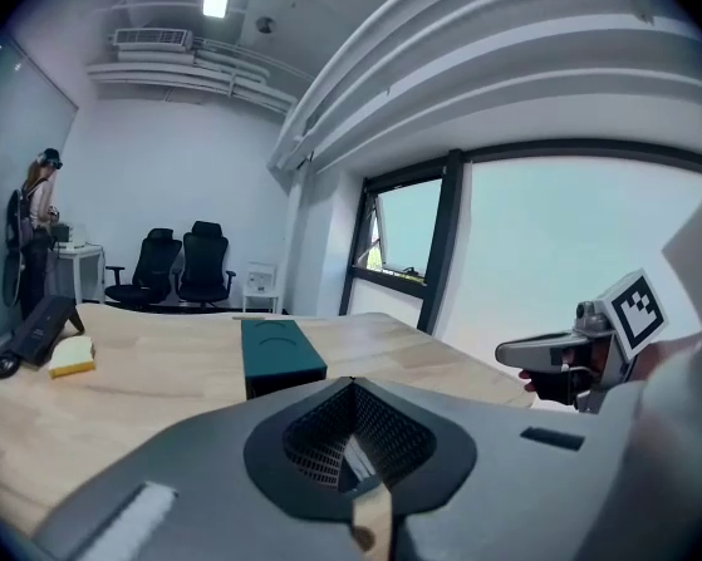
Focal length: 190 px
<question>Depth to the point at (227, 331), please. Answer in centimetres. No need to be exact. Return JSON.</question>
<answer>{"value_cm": 51}</answer>
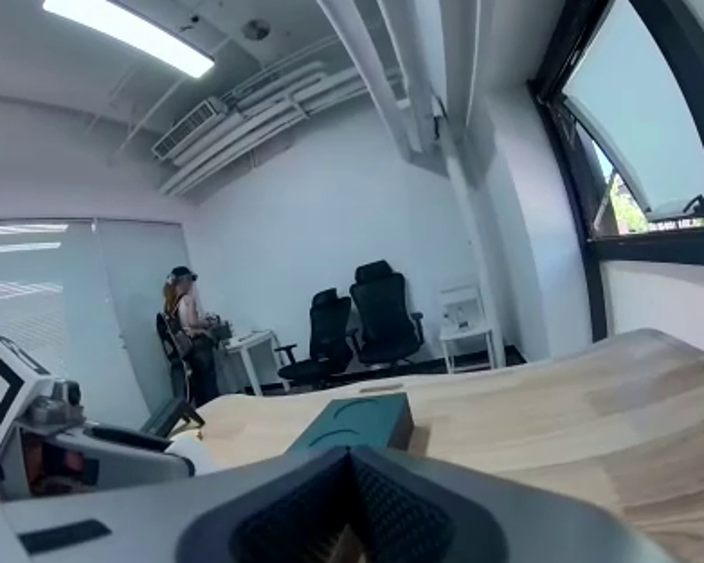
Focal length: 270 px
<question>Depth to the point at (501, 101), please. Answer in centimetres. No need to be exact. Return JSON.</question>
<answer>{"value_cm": 121}</answer>
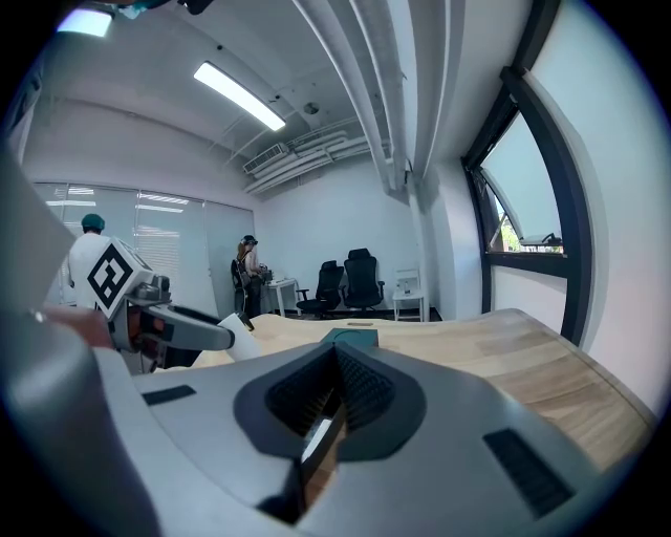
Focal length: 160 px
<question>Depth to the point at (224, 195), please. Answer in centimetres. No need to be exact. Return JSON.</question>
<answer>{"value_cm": 252}</answer>
